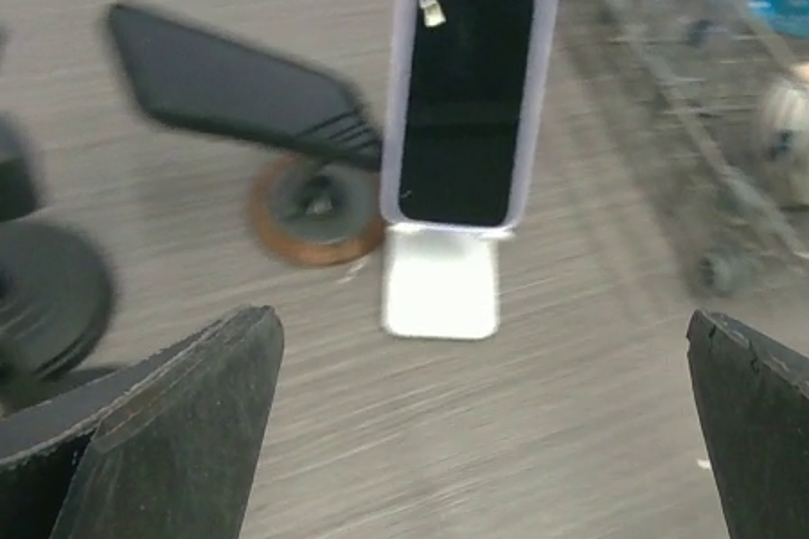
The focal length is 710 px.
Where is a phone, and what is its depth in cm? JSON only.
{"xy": [475, 8], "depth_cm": 35.8}
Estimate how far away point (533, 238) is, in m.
0.478
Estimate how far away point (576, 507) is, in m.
0.379
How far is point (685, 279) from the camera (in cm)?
48.0
